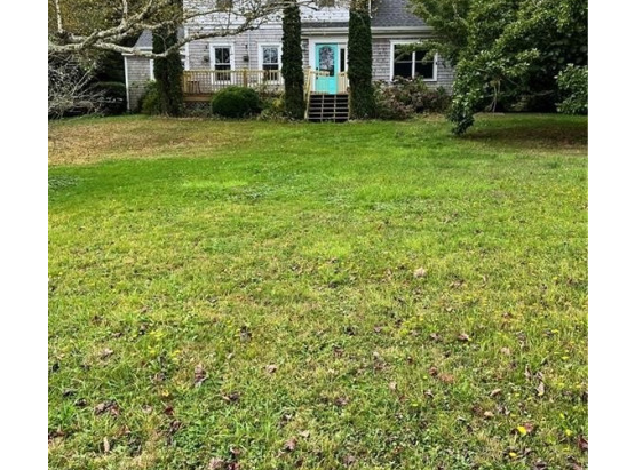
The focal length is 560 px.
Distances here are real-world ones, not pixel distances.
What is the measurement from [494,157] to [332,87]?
22.6ft

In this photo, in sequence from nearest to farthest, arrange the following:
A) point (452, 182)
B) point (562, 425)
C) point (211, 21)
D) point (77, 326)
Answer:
point (562, 425)
point (77, 326)
point (452, 182)
point (211, 21)

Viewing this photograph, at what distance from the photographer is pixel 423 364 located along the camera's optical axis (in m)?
2.18

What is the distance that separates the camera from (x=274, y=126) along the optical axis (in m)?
11.0

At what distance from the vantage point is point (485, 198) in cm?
476

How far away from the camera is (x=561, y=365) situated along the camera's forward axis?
2.14m

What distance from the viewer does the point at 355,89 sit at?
1185 cm

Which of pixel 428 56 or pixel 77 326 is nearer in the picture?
pixel 77 326

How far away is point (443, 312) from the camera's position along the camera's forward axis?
8.57 ft

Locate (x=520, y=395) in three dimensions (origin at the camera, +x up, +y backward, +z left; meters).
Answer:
(-0.54, -1.96, -0.71)

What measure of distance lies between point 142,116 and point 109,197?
8.53m

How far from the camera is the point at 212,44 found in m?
13.8

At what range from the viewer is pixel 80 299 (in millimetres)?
2888

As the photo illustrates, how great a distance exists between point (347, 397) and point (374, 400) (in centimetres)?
10

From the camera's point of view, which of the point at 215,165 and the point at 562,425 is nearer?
the point at 562,425

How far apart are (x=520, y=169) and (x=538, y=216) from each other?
78.3 inches

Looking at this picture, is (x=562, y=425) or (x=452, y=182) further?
(x=452, y=182)

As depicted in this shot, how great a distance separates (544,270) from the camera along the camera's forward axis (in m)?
3.09

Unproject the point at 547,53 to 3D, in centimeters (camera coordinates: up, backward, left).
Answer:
(251, -751, -323)

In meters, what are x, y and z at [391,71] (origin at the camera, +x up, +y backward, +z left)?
(4.06, -13.58, -1.95)

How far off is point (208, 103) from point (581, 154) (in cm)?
891

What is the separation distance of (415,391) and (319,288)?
104 centimetres

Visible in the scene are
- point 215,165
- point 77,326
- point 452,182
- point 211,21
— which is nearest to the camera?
point 77,326
